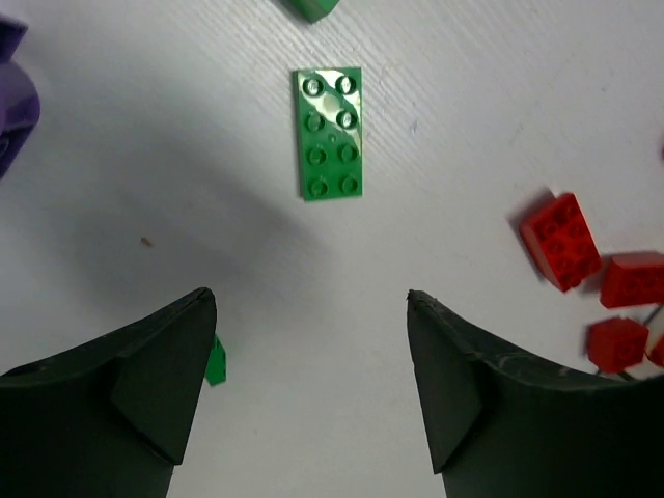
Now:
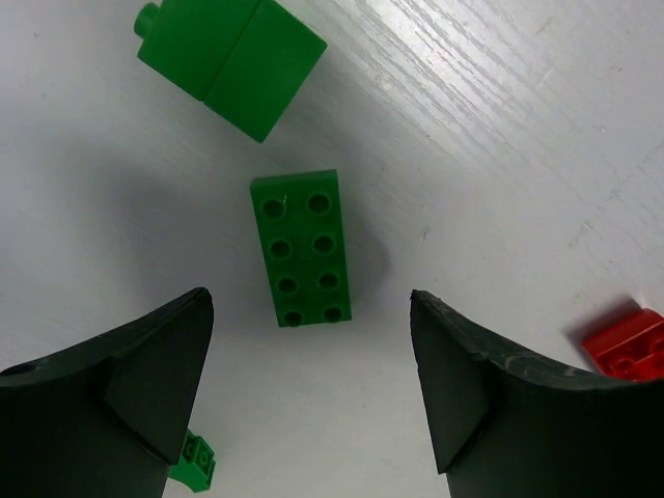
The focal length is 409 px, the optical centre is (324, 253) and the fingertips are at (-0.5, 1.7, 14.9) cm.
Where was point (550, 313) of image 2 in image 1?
[498, 202]
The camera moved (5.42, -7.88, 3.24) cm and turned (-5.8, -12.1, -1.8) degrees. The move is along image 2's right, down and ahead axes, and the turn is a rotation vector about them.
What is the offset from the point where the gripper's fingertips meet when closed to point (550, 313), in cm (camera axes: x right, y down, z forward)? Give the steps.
Same point in image 1: (498, 202)
Lens distortion: small
Without the rotation = (498, 202) rotated by (5.8, 12.1, 1.8) degrees = (619, 158)
Parallax in y = 158 - 313 = -155 px
Pixels from centre = 158 - 253 = -95 px
Depth = (focal length * move down - pixels from centre * move ahead) / parallax = (409 * (-7.88) - (-95) * 3.24) / (-155) = (-3222.92 - (-307.8)) / (-155) = -2915.12 / (-155) = 18.8 cm
Right of the camera = (x - centre x) * depth / focal length = (550 - 324) * 18.8 / 409 = 10.4 cm
Down from the camera = (y - centre y) * depth / focal length = (313 - 253) * 18.8 / 409 = 2.8 cm
From the fingertips = (right, down, depth) - fingertips = (10.4, 2.8, 18.8) - (-0.5, 1.7, 14.9) = (10.9, 1.1, 3.9) cm
Would the fingertips close on that exact spot? no
